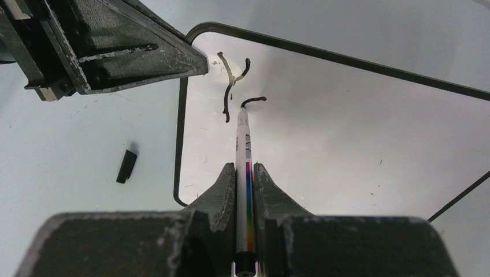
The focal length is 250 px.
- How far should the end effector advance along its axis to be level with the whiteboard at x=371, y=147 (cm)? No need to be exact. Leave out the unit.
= 5
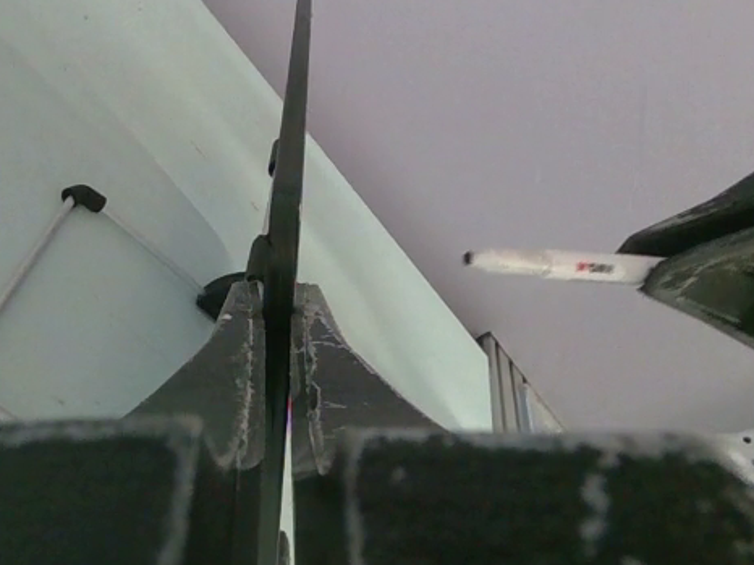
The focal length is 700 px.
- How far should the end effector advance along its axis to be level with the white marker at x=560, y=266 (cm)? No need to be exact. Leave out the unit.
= 5
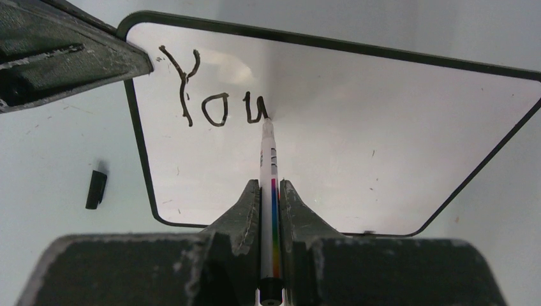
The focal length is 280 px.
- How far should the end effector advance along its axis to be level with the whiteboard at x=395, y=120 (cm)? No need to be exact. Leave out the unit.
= 7
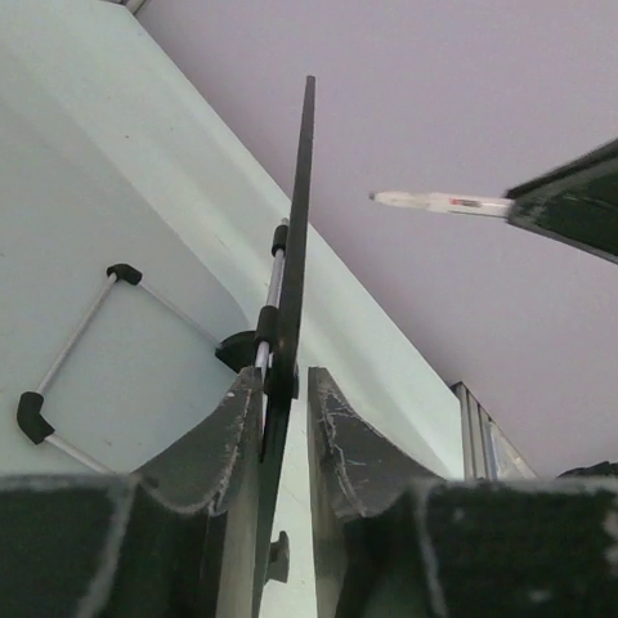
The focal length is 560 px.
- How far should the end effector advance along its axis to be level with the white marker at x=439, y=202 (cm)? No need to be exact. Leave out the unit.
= 15
